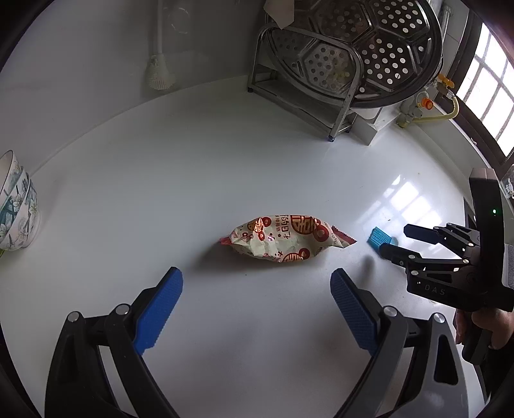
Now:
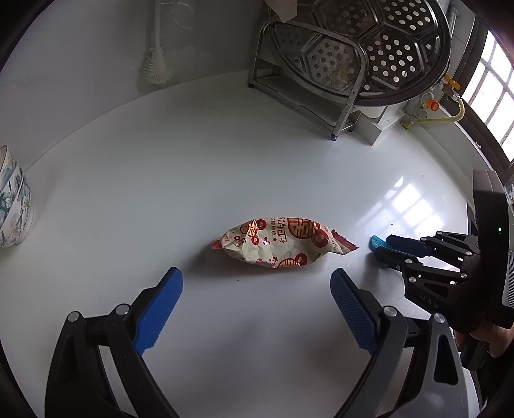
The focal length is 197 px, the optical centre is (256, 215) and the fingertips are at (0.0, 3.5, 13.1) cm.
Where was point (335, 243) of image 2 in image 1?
[335, 238]
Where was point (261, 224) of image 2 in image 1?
[267, 221]
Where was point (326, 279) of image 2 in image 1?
[326, 276]
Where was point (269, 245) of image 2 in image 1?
[274, 241]
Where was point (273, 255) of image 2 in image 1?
[278, 249]
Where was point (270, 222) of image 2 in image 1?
[275, 219]
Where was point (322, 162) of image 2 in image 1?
[320, 163]
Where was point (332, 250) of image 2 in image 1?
[332, 244]
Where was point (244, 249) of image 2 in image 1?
[252, 244]
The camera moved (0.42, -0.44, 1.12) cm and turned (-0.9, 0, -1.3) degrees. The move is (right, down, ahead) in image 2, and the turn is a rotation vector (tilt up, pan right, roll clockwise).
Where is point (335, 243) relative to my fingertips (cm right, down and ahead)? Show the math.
In image 1: (335, 238)
Lens distortion: small
With the camera's turn undone = (335, 238) rotated by (0.9, 0, 1.3) degrees = (334, 237)
Shift in y = 237 - 243 = -6 px, too small to triangulate
Depth ≈ 15.8 cm
Right of the camera ≈ 6.7 cm
Down from the camera ≈ 2.4 cm
From the fingertips = (right, down, depth) - fingertips = (6.7, 2.4, 15.8) - (0.0, 3.5, 13.1) = (6.7, -1.1, 2.7) cm
Would closing now pinch that exact spot? no
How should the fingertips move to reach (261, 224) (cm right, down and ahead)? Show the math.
In image 1: (267, 221)
Lens distortion: small
With the camera's turn undone = (267, 221) rotated by (0.9, 0, 1.3) degrees = (267, 218)
Shift in x = 267 - 261 = 6 px, too small to triangulate
Depth ≈ 15.9 cm
Right of the camera = (x - centre x) · depth / focal length = (261 - 256) · 15.9 / 197 = 0.4 cm
Down from the camera = (y - centre y) · depth / focal length = (224 - 215) · 15.9 / 197 = 0.7 cm
From the fingertips = (right, down, depth) - fingertips = (0.4, 0.7, 15.9) - (0.0, 3.5, 13.1) = (0.4, -2.8, 2.8) cm
Would closing now pinch that exact spot? no
